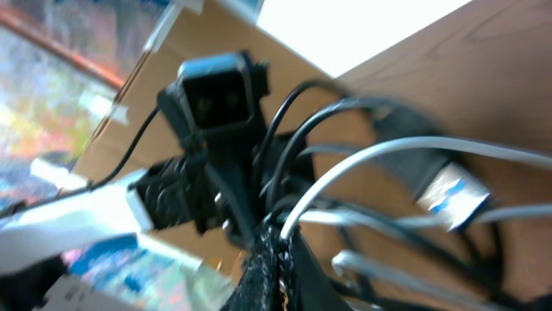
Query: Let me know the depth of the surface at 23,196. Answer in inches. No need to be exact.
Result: 33 inches.
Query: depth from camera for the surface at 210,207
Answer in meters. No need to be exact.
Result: 0.21 meters.
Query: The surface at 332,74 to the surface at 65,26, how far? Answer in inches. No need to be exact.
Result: 35 inches.
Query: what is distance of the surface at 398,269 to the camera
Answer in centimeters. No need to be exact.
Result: 35 centimeters.
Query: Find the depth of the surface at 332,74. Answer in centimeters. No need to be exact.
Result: 104 centimeters.
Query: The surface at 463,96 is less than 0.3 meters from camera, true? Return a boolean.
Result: False
